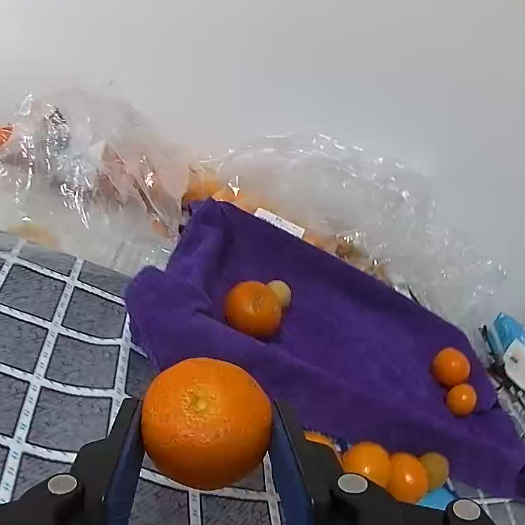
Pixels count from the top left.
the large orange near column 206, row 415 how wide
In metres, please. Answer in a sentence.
The real-world width of the large orange near column 206, row 415 is close to 0.036 metres.
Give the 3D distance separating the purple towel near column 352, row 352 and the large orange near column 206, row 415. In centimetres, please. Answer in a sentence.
In the real scene, the purple towel near column 352, row 352 and the large orange near column 206, row 415 are separated by 25.0 centimetres, point to point.
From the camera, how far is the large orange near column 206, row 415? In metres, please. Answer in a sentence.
The camera sees the large orange near column 206, row 415 at a depth of 0.101 metres.
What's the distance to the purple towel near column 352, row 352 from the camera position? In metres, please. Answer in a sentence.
The camera sees the purple towel near column 352, row 352 at a depth of 0.317 metres.
